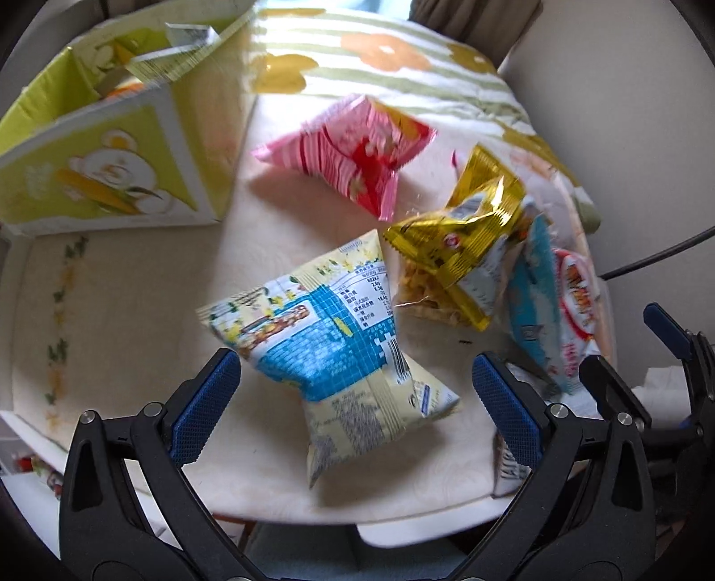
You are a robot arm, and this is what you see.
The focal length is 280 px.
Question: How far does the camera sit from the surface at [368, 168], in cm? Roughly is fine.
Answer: Depth: 17 centimetres.

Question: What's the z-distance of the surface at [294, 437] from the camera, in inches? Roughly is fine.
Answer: Estimated at 6 inches.

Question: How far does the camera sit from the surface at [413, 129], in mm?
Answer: 201 millimetres.

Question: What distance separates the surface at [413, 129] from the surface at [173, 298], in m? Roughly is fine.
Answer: 0.23 metres

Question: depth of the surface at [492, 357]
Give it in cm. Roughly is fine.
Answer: 10 centimetres.

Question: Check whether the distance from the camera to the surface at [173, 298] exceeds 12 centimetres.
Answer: Yep.

